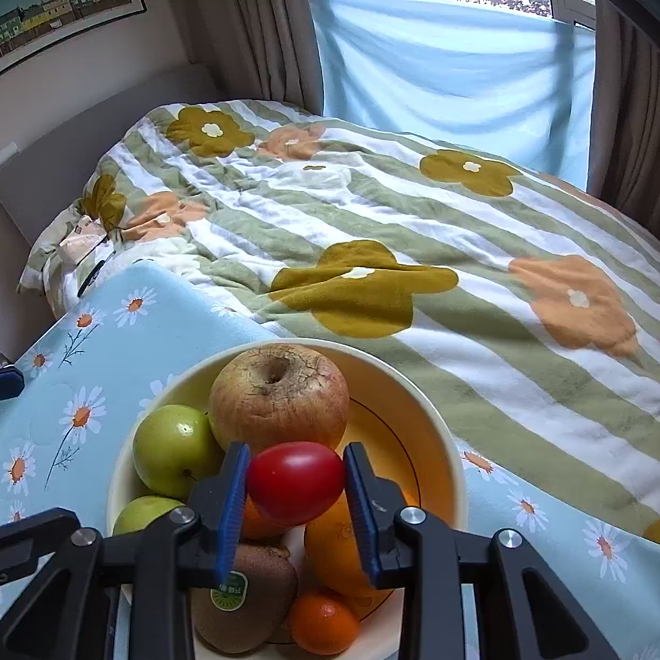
[request] Pushing it away from the image centre, which direction does the cream ceramic fruit bowl @ (444, 460) go: right or left?
[reply] right
[request] If this photo were mirrored left to right, would the part of the cream ceramic fruit bowl @ (444, 460) end up on the left half?
[reply] yes
